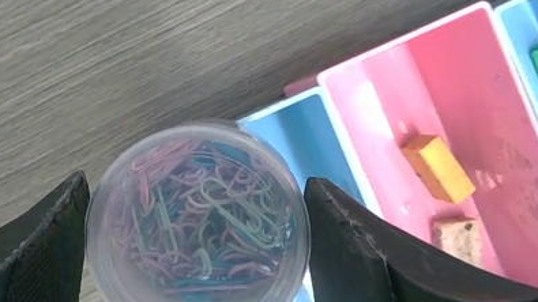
the yellow block at [433, 161] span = 3.7 centimetres
grip width for the yellow block at [433, 161] = 2.0 centimetres
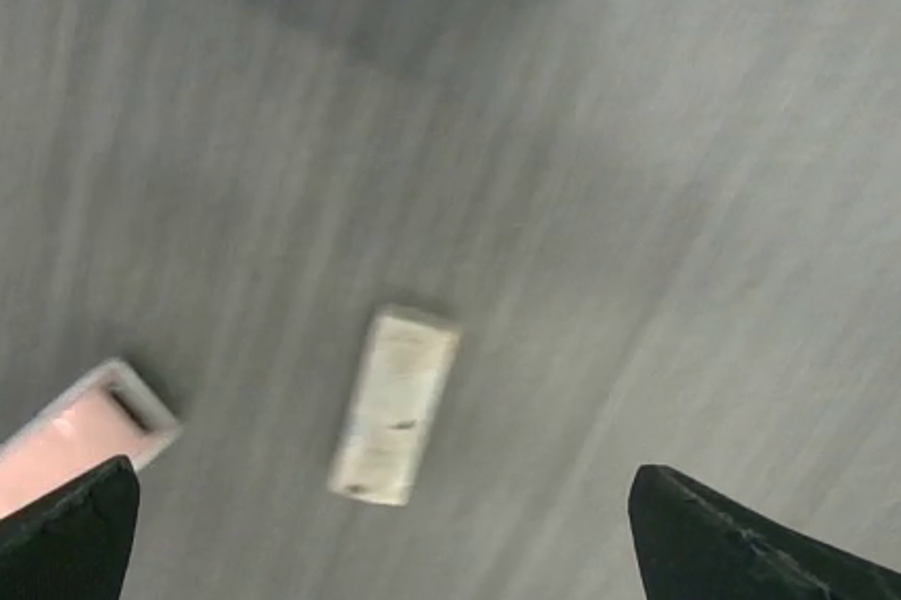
the small white stub span = 5.4 centimetres
grip width for the small white stub = 2.1 centimetres
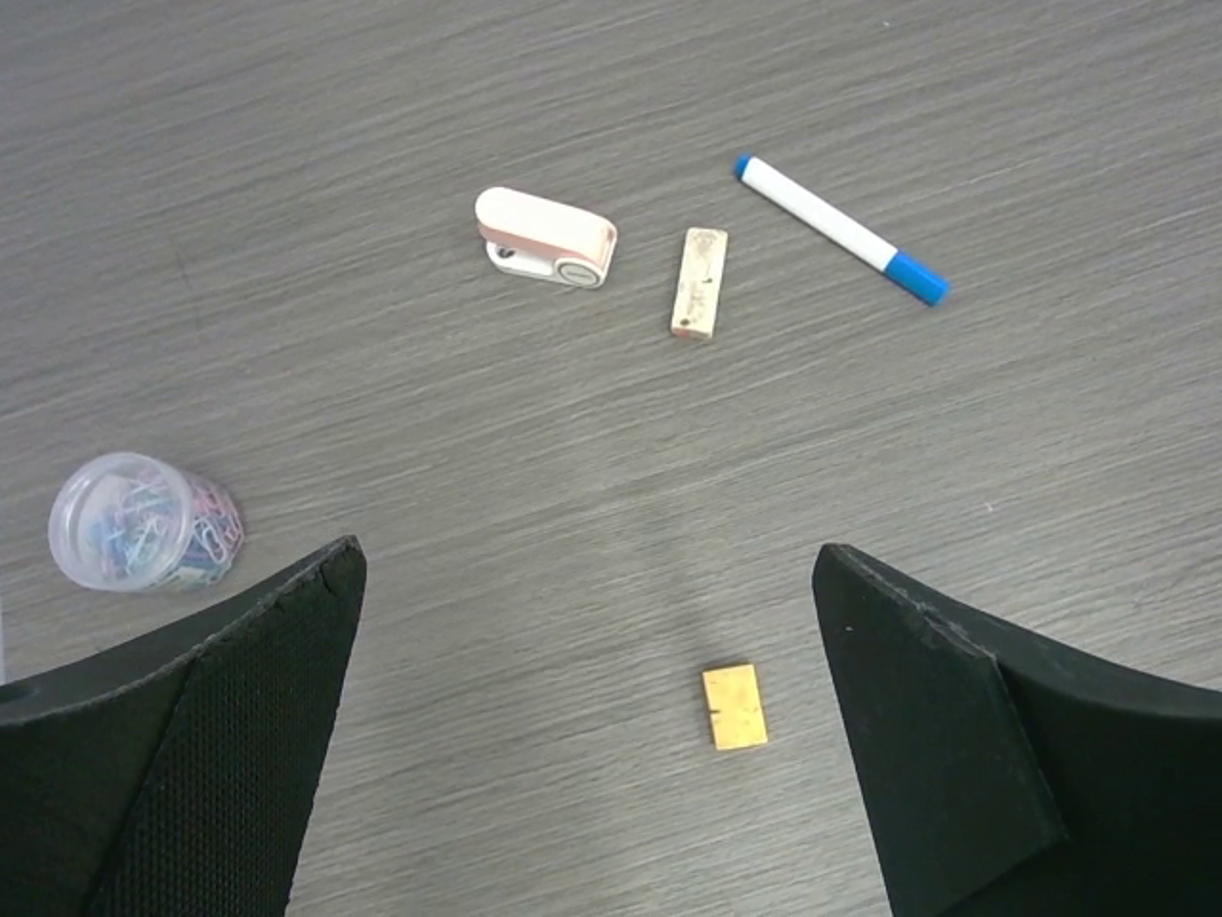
the small tan block at [732, 688] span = 3.2 centimetres
grip width for the small tan block at [732, 688] = 2.1 centimetres
